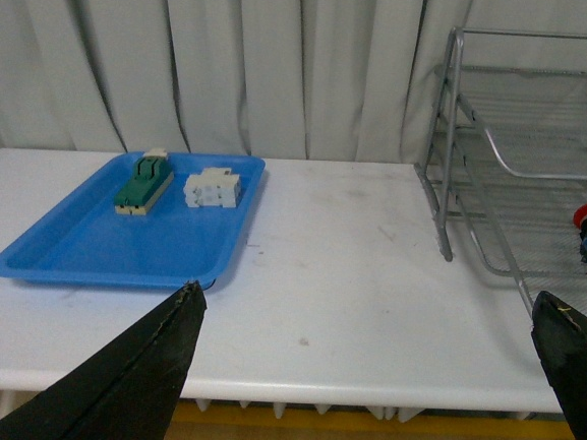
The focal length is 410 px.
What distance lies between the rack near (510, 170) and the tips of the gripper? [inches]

About 13.4 inches

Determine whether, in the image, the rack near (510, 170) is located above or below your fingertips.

Above

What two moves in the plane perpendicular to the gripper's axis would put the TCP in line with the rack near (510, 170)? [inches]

6.7 inches to the right; 3.9 inches down

